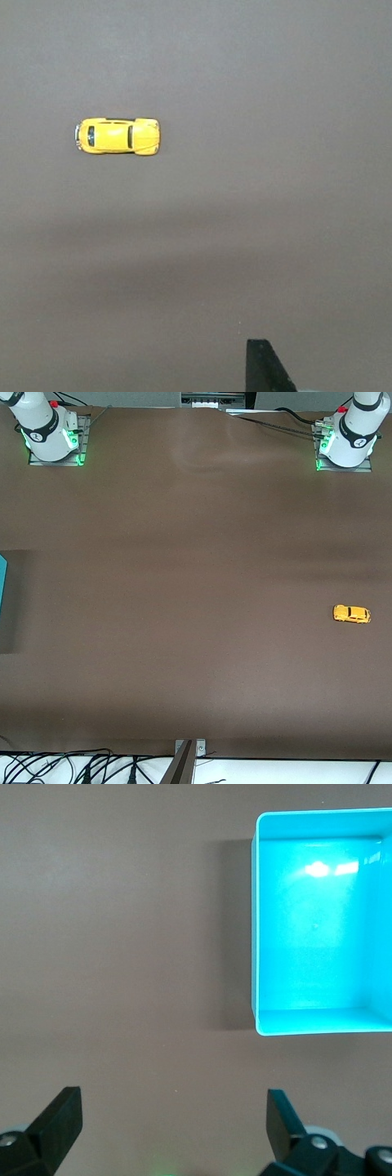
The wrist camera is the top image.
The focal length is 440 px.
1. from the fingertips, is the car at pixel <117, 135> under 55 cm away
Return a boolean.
True
